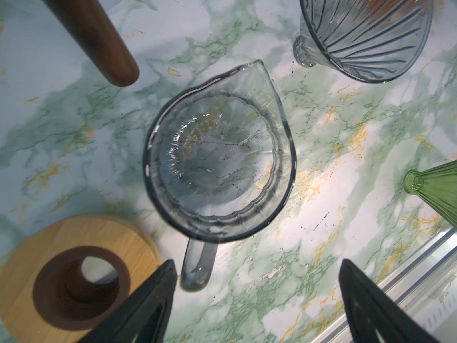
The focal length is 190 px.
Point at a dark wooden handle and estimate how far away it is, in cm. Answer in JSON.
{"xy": [82, 16], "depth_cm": 9.4}
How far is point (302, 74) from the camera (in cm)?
20.7
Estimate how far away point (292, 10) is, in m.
0.199
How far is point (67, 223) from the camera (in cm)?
14.1
